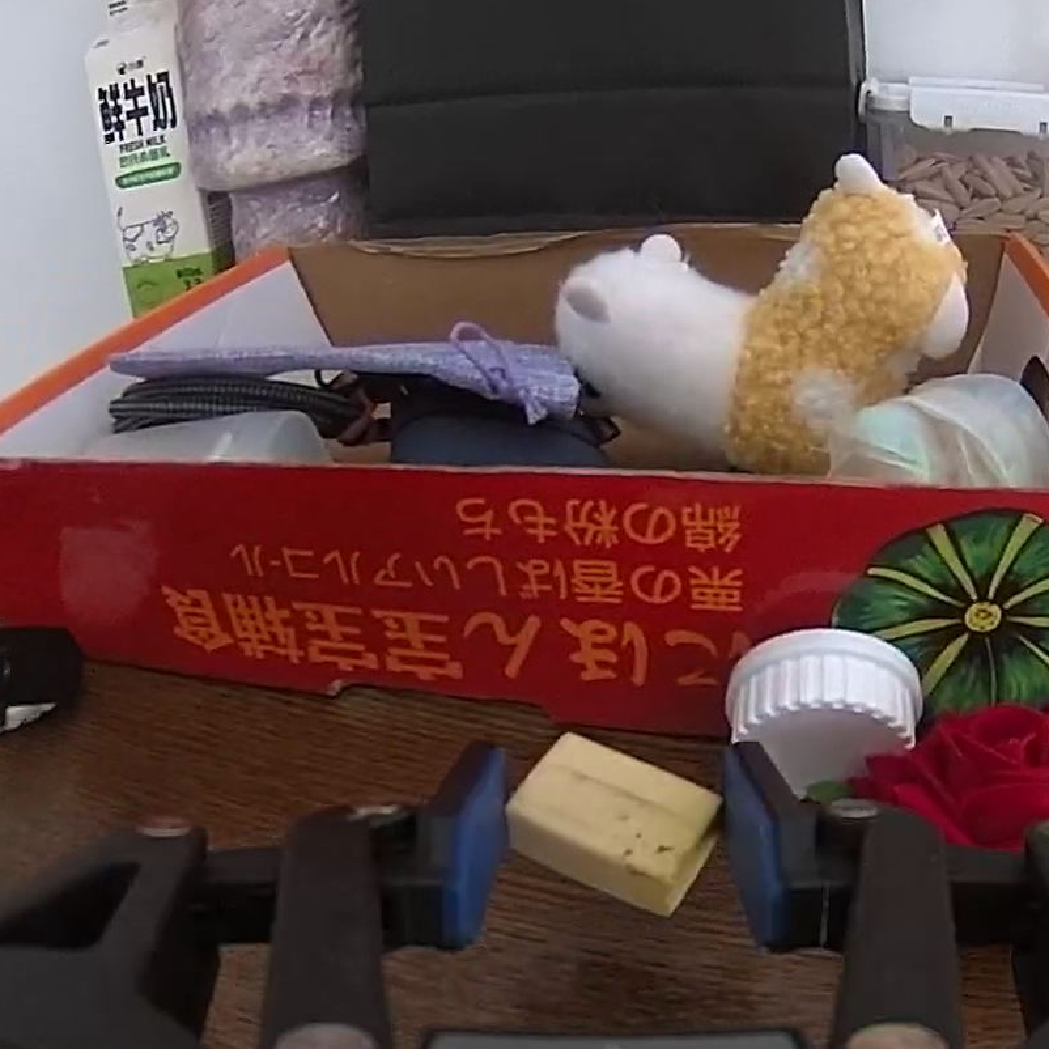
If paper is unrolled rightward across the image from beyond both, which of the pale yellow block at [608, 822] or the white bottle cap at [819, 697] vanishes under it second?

the white bottle cap

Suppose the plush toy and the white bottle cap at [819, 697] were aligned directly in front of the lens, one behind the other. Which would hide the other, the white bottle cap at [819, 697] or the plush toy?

the white bottle cap

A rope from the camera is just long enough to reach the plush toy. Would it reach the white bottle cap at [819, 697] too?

yes

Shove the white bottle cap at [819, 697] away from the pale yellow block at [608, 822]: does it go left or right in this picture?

right

